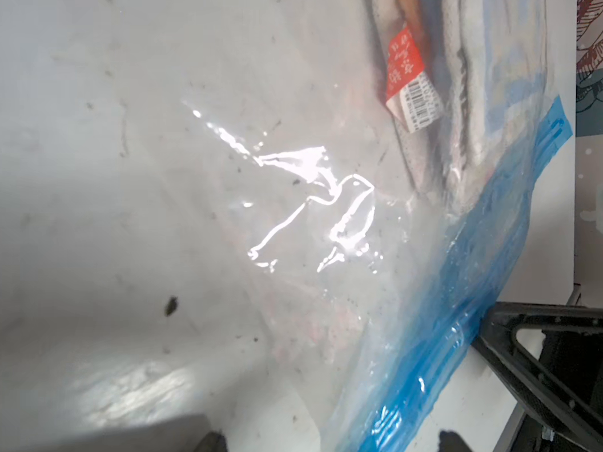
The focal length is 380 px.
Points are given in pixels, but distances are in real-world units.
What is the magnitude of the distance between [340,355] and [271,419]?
33 mm

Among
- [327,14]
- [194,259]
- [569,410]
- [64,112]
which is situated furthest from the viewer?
[569,410]

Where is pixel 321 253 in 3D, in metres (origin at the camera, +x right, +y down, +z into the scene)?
(0.007, 0.008, 0.124)

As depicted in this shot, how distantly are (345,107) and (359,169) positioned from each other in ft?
0.067

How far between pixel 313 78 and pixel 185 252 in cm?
6.3

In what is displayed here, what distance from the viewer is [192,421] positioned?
0.093 meters

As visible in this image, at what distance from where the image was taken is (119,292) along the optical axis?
0.080m

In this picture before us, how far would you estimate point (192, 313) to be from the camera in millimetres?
92

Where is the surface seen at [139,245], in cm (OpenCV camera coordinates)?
(-3.3, 0.4, 8.2)

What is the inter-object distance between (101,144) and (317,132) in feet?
0.204

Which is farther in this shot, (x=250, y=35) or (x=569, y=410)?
(x=569, y=410)

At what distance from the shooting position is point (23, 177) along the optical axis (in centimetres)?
6.8

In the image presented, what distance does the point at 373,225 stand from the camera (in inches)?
5.62

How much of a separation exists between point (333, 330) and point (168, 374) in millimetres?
59

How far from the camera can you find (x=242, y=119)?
99mm

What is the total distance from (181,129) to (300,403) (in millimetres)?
83

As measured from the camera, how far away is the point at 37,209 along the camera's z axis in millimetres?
70

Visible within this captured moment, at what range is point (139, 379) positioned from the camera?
8.4 cm

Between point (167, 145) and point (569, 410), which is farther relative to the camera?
point (569, 410)

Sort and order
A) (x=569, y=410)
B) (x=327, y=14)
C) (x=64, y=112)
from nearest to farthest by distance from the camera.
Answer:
(x=64, y=112) < (x=327, y=14) < (x=569, y=410)

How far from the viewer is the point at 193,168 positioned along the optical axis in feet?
0.296

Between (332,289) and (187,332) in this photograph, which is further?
(332,289)

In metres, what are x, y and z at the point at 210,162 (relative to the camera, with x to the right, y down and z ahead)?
(-0.021, -0.014, 0.093)
